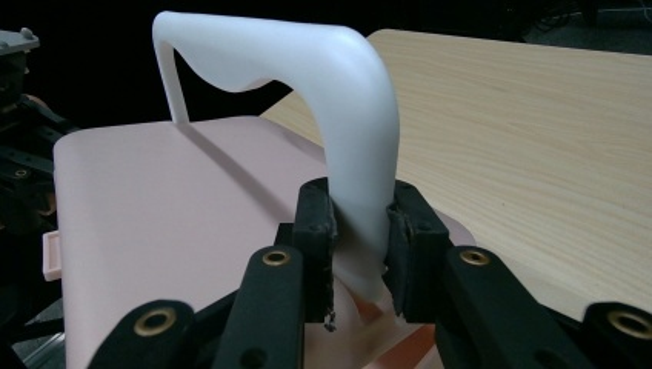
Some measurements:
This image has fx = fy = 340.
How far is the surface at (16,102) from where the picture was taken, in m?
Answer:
The surface at (16,102) sits about 0.231 meters away.
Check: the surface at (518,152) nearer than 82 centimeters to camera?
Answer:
yes
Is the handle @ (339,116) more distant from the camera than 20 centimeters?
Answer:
no
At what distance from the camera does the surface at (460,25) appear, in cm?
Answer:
It's roughly 147.7 centimeters from the lens.
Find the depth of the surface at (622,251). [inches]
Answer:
Depth: 10.3 inches.
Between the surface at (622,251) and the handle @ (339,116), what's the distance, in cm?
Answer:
roughly 30.5 centimeters
